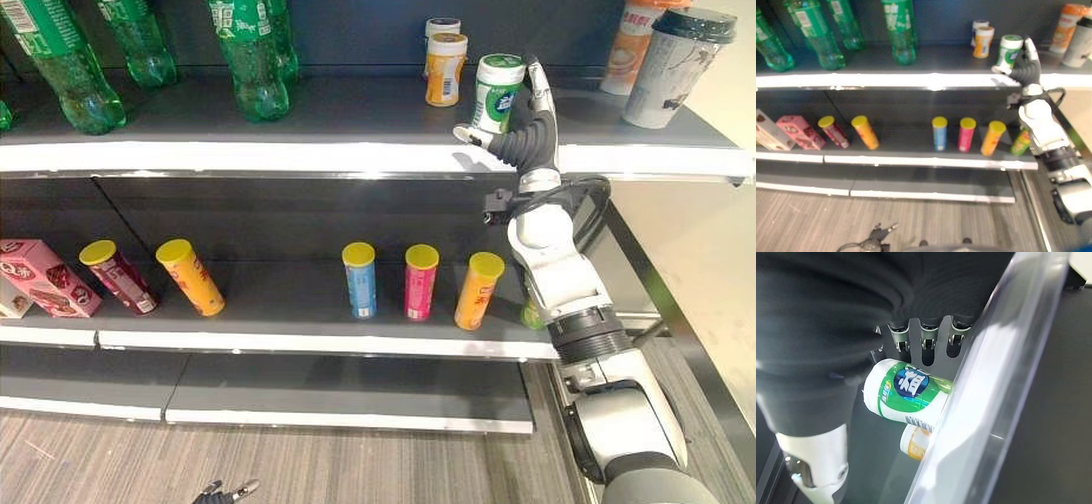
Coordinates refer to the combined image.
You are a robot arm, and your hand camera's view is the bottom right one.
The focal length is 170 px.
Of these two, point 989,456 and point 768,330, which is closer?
point 768,330

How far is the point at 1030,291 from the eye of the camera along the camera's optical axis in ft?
0.359

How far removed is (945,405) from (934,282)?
0.061 metres

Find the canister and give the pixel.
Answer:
(909, 390)

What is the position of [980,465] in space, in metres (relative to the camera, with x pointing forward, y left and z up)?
(0.095, -0.037, -0.045)

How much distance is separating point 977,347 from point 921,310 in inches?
1.92

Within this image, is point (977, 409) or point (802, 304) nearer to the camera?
point (802, 304)

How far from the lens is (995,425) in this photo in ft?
0.314

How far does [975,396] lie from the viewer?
0.099m

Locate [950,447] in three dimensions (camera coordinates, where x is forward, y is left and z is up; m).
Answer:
(0.097, -0.021, -0.036)

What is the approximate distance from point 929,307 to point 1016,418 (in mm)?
145

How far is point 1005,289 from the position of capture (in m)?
0.113

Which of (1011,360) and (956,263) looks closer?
(956,263)

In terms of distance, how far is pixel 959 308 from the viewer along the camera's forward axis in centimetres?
8.1

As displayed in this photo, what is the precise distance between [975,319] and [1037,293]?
6.4 cm

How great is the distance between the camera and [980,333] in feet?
0.374

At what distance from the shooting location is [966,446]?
0.307 ft

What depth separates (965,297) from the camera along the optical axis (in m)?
0.073
